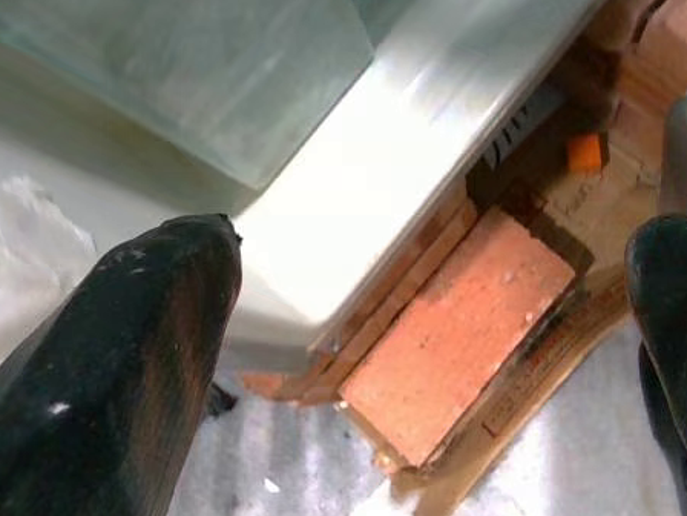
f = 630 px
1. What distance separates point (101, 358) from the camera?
Looks like 6.4 cm.
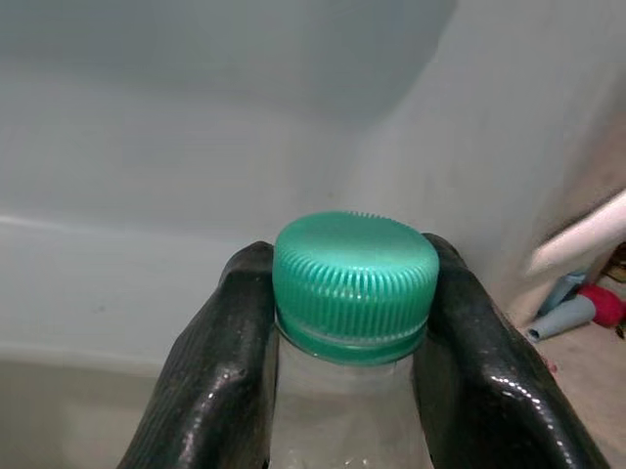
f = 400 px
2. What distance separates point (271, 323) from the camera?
Looks like 6.5 cm.
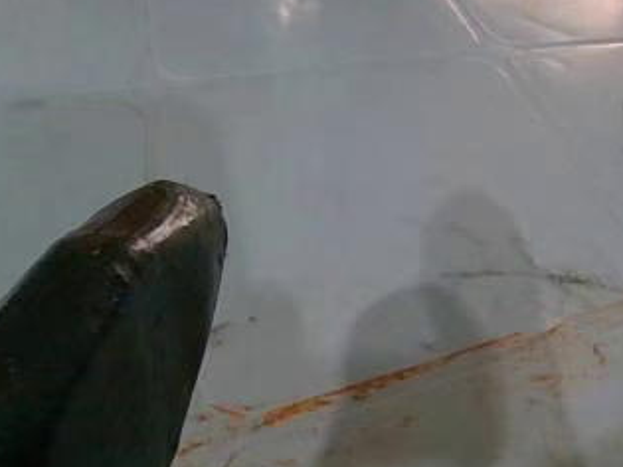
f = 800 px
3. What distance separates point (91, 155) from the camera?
Looks like 19.6 cm.
